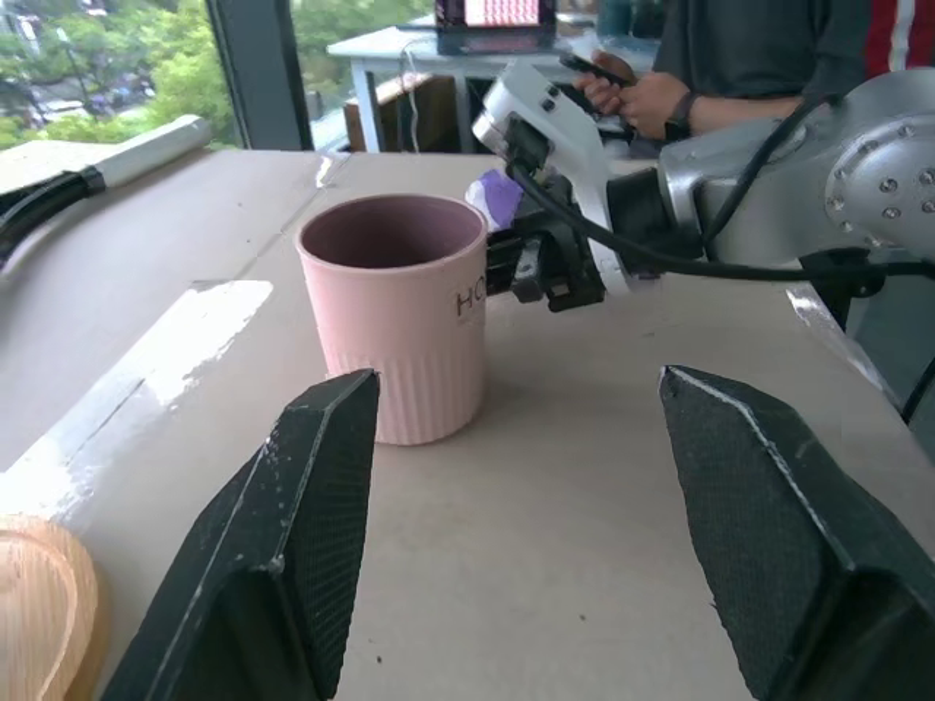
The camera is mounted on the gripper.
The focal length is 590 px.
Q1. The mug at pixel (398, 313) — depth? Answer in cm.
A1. 22.3 cm

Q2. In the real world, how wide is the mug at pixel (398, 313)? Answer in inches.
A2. 2.8 in

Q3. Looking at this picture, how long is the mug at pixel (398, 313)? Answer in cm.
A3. 11.4 cm

